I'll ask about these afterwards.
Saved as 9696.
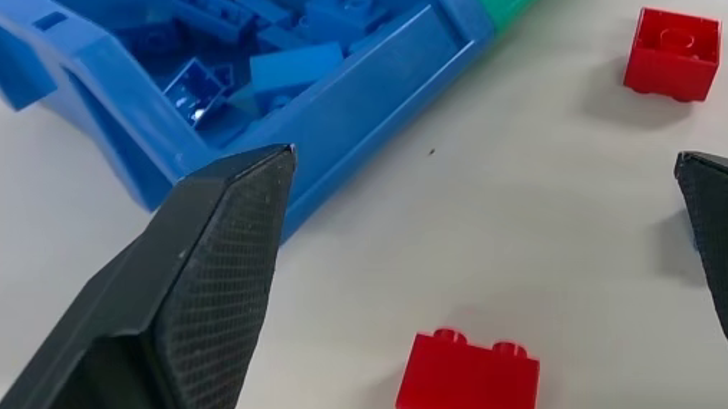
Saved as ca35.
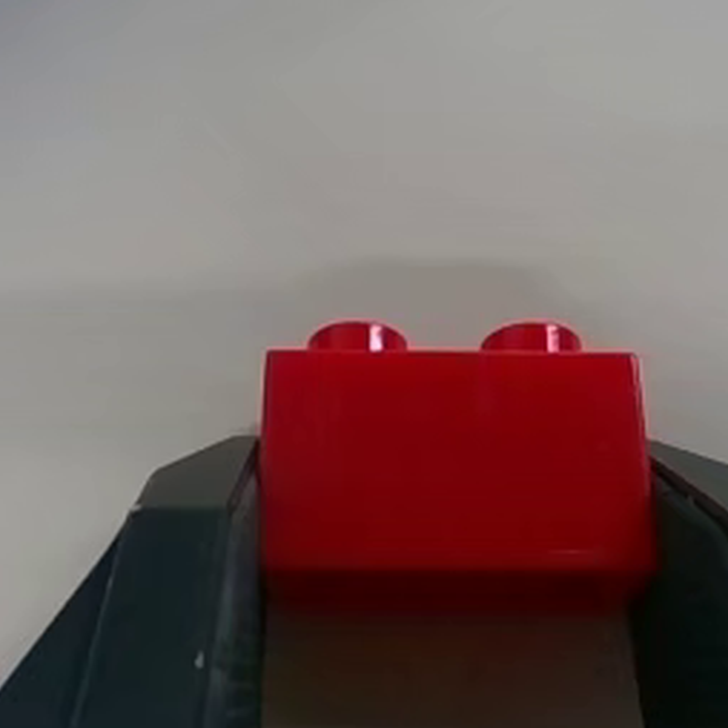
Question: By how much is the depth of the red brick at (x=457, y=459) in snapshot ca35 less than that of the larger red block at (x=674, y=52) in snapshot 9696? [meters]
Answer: 0.133 m.

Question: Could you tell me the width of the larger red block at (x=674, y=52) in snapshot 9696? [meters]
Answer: 0.033 m.

